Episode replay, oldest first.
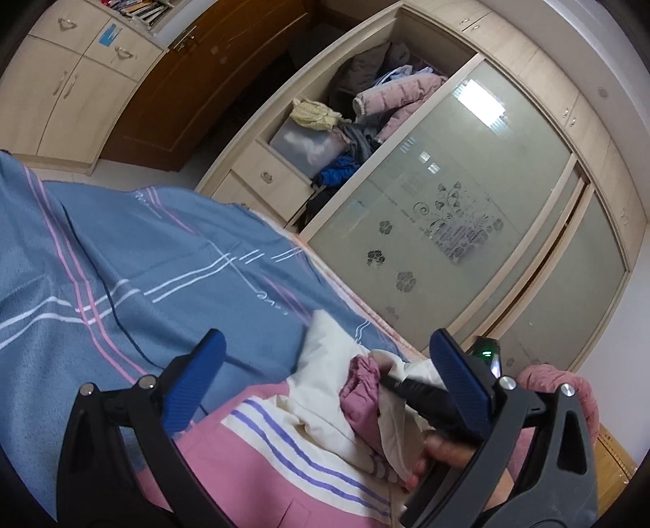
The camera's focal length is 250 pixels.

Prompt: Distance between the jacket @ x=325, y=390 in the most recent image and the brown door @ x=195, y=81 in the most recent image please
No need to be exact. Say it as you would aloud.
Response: One thousand nine hundred twenty-eight millimetres.

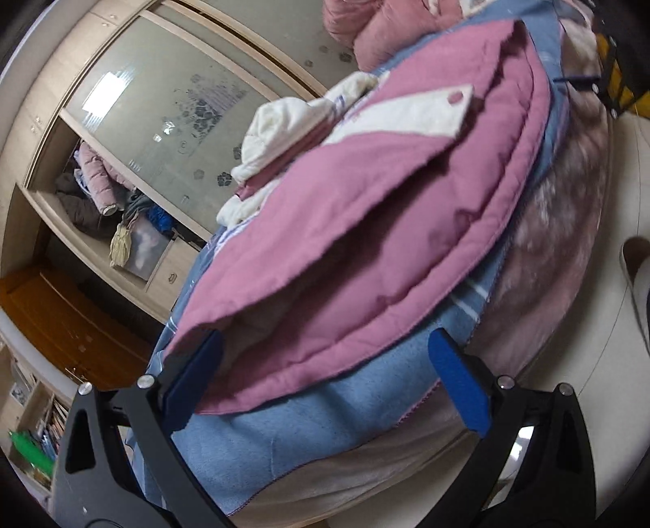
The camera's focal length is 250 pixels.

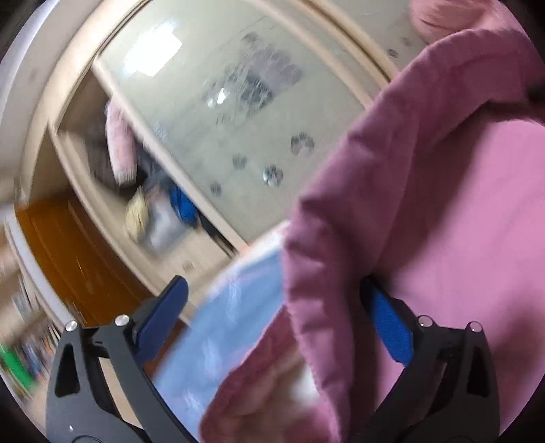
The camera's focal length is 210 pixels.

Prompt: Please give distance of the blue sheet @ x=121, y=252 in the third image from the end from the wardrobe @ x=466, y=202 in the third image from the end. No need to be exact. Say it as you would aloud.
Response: One thousand one hundred sixty-seven millimetres.

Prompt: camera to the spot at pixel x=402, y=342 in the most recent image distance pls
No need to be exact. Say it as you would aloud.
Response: Sixty millimetres.

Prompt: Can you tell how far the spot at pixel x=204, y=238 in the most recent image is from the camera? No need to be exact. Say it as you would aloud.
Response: Nine hundred fifty-two millimetres.

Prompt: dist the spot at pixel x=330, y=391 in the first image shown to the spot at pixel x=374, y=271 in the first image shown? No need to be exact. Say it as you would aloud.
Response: Eight hundred twenty-six millimetres.

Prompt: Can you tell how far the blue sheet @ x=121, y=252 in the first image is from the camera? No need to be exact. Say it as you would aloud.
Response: Two hundred twenty-three millimetres.

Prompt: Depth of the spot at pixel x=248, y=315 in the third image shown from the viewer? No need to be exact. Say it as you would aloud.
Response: Three hundred seventy-one millimetres.

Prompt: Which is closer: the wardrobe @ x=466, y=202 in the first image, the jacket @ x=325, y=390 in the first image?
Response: The jacket.

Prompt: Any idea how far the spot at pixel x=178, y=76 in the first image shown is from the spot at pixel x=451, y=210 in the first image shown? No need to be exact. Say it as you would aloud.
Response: One thousand seven hundred ninety-six millimetres.

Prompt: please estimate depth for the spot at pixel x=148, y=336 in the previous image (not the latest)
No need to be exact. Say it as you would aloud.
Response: One thousand nine hundred eighty-nine millimetres.

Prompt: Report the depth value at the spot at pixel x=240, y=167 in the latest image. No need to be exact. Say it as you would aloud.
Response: Seven hundred ninety-eight millimetres.

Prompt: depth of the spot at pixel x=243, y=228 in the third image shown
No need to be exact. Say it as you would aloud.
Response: Eight hundred seventy millimetres.

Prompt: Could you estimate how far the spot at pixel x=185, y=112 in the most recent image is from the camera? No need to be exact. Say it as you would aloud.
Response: Seven hundred thirty-five millimetres.

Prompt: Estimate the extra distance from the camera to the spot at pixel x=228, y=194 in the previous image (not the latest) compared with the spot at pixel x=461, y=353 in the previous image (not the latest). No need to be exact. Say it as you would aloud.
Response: One thousand one hundred eight millimetres.

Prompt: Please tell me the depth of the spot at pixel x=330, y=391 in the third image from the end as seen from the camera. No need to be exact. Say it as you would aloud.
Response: Two hundred seventy-five millimetres.

